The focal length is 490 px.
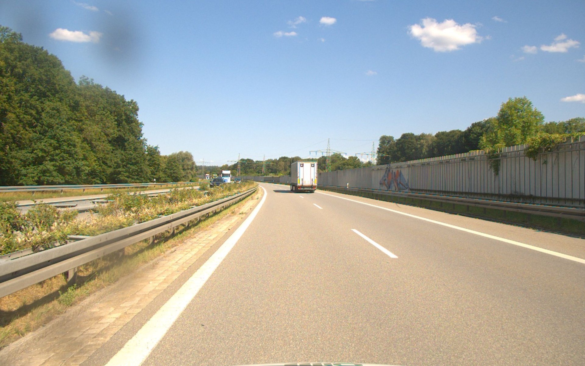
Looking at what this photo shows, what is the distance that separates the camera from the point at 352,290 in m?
6.91

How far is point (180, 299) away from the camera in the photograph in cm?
637

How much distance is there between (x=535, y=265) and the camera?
356 inches

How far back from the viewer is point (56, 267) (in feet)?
17.2

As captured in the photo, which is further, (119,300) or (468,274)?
(468,274)

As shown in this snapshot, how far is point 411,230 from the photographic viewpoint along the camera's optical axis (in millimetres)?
15389

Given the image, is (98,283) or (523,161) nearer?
(98,283)

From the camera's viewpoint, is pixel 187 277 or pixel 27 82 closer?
pixel 187 277

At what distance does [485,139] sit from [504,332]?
26529 mm

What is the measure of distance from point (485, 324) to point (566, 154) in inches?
631

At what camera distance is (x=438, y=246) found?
454 inches

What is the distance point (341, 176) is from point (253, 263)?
7133 cm

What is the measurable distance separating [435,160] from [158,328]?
31.8 meters

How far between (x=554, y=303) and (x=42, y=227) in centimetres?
670

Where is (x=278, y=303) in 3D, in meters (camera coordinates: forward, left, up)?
(6.15, 0.24, -1.47)

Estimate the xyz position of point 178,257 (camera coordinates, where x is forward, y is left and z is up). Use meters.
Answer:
(9.91, 2.39, -1.49)

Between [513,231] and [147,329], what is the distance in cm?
1299

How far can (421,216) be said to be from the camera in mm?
21426

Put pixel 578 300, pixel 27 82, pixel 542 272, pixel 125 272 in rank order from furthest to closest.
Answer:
1. pixel 27 82
2. pixel 542 272
3. pixel 125 272
4. pixel 578 300

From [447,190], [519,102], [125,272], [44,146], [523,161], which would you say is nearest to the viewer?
[125,272]

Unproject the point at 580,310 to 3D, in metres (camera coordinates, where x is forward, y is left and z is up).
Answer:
(5.86, -3.38, -1.48)

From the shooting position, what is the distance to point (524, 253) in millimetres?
10418

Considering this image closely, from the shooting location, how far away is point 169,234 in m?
12.3
